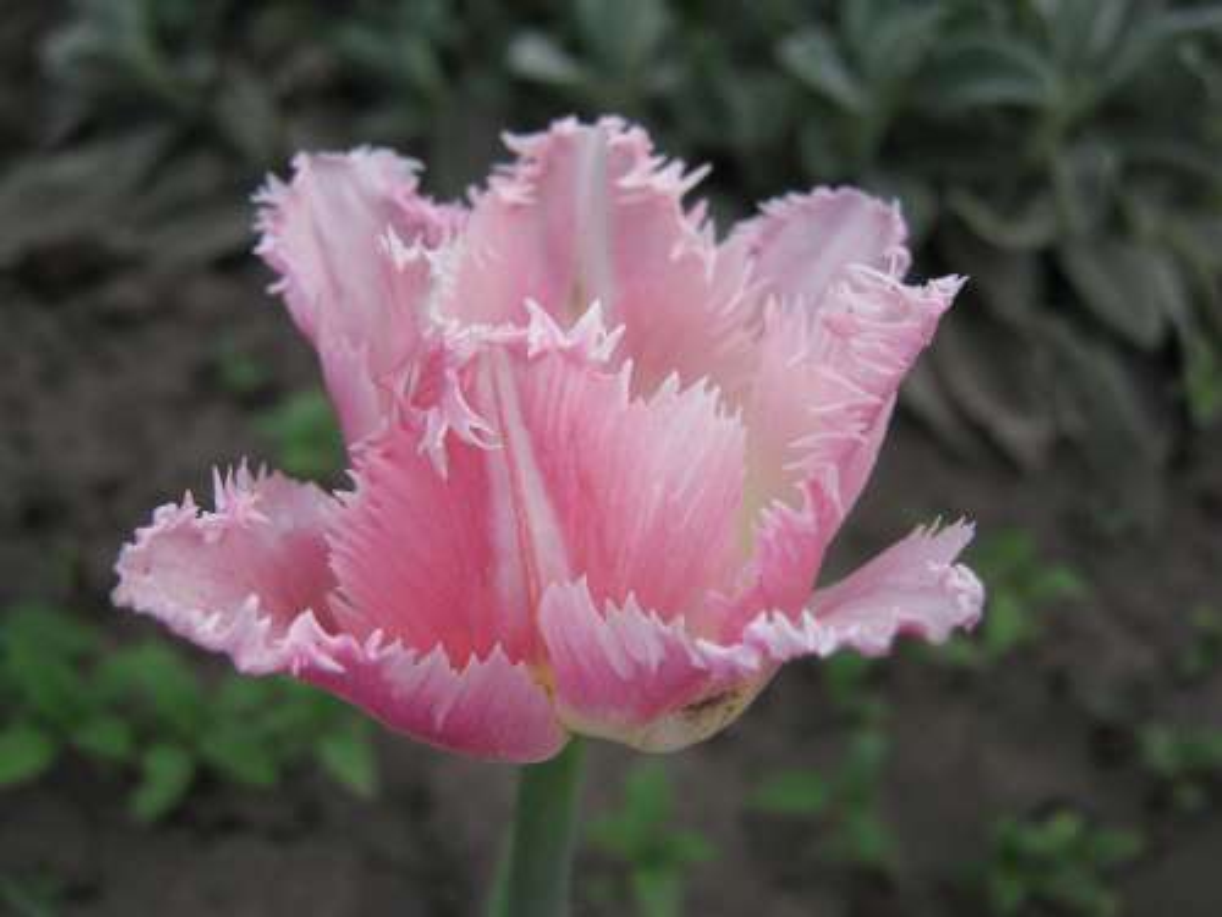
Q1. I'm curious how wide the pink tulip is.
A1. 88 millimetres.

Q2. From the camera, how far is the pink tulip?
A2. 265 millimetres.

